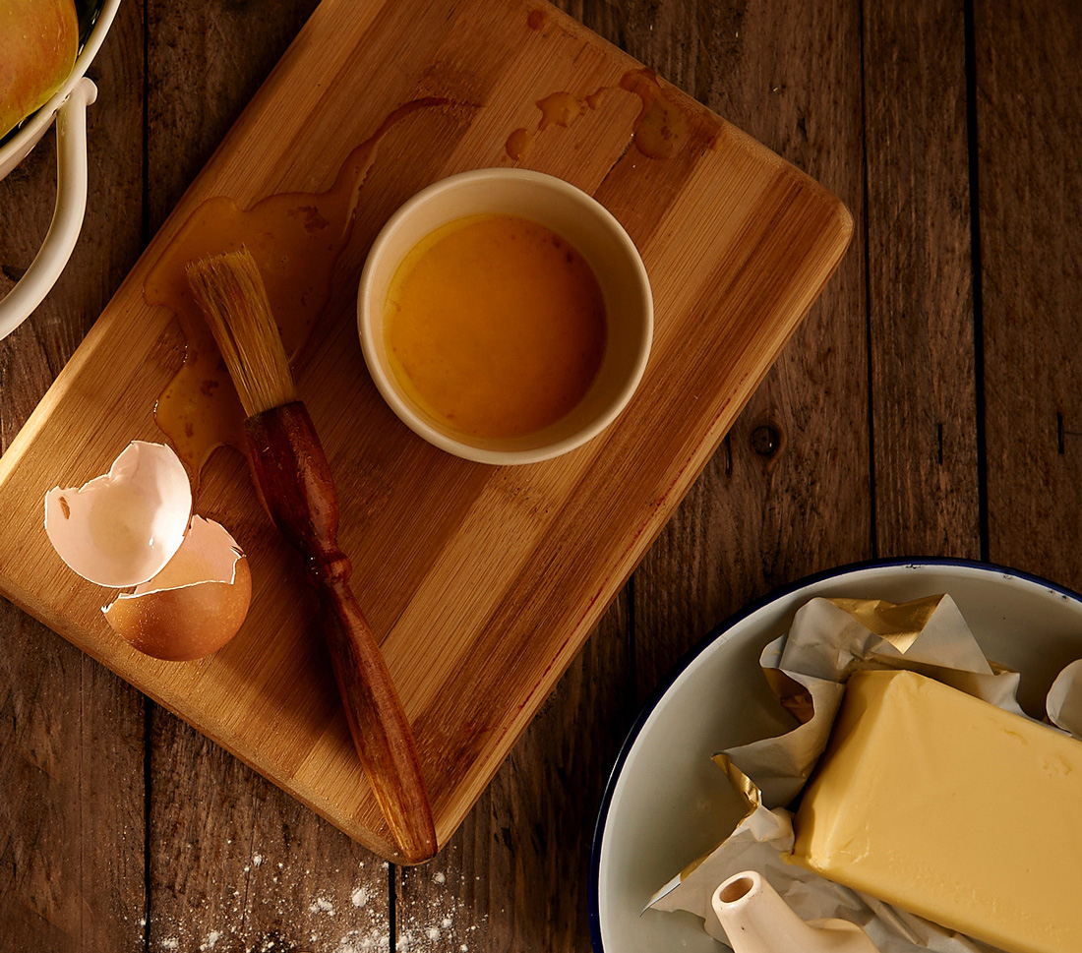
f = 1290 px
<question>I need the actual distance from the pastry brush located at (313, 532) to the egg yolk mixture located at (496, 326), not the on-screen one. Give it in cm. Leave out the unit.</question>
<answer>8.5</answer>
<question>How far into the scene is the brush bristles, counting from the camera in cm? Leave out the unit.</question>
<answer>39.0</answer>
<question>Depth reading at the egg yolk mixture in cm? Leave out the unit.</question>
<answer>40.1</answer>
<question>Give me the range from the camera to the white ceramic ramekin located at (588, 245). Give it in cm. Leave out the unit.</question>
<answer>39.9</answer>
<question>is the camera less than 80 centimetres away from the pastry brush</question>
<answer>Yes.</answer>
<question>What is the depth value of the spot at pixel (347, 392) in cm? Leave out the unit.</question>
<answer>41.0</answer>
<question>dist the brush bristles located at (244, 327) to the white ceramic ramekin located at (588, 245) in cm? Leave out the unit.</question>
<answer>10.8</answer>
